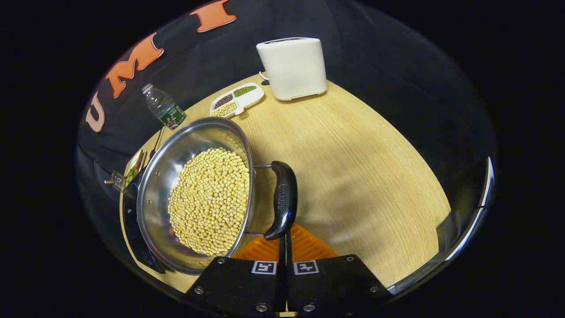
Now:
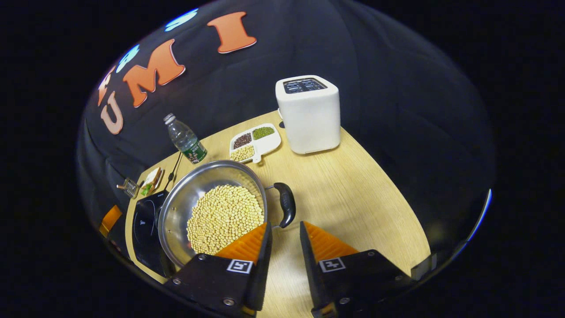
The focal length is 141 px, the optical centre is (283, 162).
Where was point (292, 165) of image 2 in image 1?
[279, 112]
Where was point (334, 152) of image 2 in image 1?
[322, 97]
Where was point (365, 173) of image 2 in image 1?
[358, 114]
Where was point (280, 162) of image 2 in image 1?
[265, 112]
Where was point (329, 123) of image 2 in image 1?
[314, 69]
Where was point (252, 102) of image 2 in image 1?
[232, 69]
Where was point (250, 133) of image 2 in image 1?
[231, 94]
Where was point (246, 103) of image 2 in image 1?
[226, 71]
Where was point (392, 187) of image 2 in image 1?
[390, 127]
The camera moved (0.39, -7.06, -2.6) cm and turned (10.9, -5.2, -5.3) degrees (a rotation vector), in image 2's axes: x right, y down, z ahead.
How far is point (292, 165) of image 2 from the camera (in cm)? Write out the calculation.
Same point in image 1: (279, 112)
Lens distortion: too large to triangulate
Depth ≈ 32.6 cm
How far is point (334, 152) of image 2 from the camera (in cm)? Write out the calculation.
Same point in image 1: (322, 97)
Lens distortion: too large to triangulate
Depth ≈ 32.1 cm
